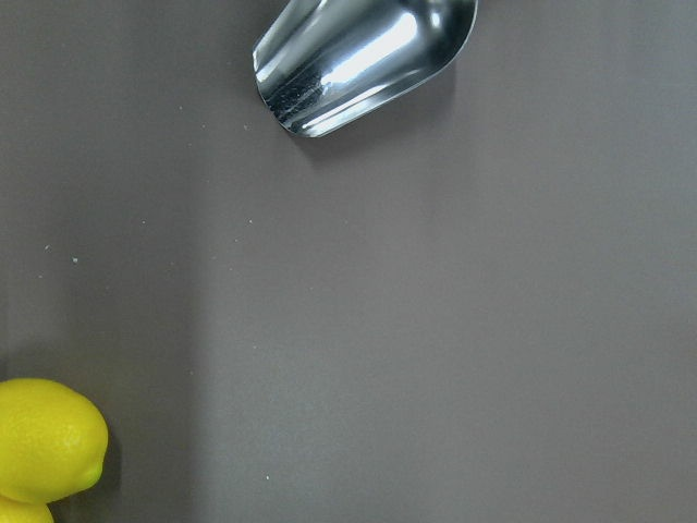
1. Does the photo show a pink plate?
no
